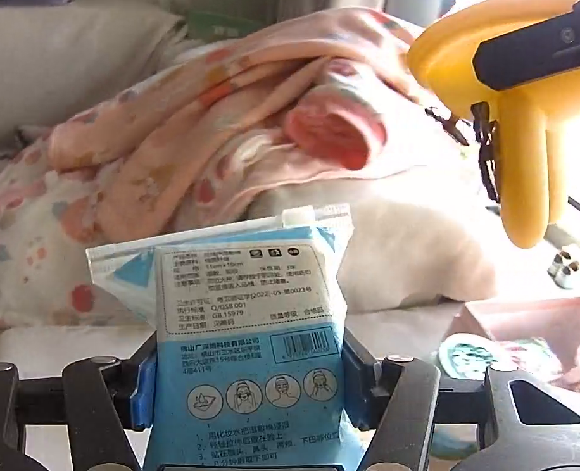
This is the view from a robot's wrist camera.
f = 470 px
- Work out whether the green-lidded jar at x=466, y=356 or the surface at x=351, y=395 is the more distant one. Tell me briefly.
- the green-lidded jar at x=466, y=356
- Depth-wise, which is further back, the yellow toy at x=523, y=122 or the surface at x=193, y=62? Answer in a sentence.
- The surface at x=193, y=62 is further away.
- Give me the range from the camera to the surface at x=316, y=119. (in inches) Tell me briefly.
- Roughly 15.1 in from the viewpoint.
